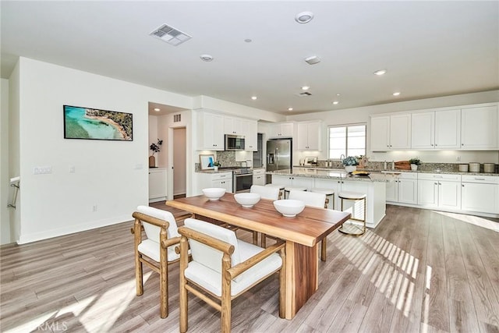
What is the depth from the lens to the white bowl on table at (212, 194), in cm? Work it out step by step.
Opposite edges: (202, 191), (226, 191)
Actual size across the view ≈ 28.5 cm
Size in the image = 226 − 202 = 24 px
Focal length ≈ 240 px
Depth = focal length × actual size / size in the image = 240 × 28.5 / 24 = 285.0 cm
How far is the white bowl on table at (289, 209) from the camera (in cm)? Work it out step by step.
Opposite edges: (273, 205), (305, 205)
Actual size across the view ≈ 28.0 cm
Size in the image = 305 − 273 = 32 px
Depth = focal length × actual size / size in the image = 240 × 28.0 / 32 = 210.0 cm
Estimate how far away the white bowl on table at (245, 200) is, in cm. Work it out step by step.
Opposite edges: (234, 198), (260, 198)
Actual size across the view ≈ 27.6 cm
Size in the image = 260 − 234 = 26 px
Depth = focal length × actual size / size in the image = 240 × 27.6 / 26 = 254.8 cm
